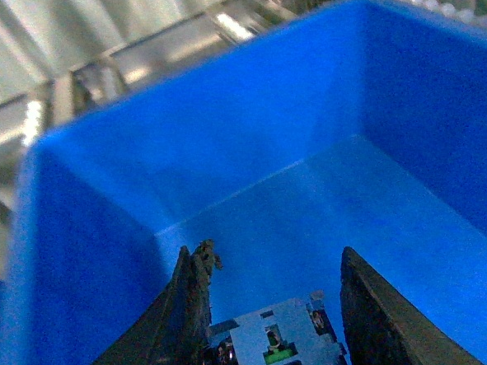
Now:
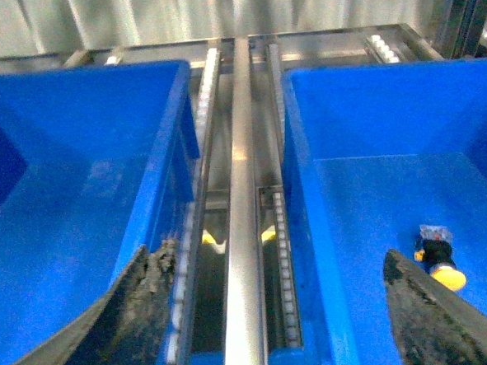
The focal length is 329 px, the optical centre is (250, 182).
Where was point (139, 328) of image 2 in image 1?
on the gripper
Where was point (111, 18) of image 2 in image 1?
out of view
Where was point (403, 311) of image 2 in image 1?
on the gripper
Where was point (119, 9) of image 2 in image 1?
out of view
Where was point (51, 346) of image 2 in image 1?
on the gripper
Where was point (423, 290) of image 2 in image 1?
on the gripper
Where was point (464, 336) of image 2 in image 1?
on the gripper
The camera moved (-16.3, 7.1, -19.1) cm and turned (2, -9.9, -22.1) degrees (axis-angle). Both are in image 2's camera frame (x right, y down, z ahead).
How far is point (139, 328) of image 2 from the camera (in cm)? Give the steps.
Match in image 1: it moves with the camera, so can't triangulate
Depth by eye ≈ 7.6 cm
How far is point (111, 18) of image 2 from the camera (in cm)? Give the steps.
Match in image 1: out of view, so can't triangulate
Depth by eye ≈ 93.6 cm
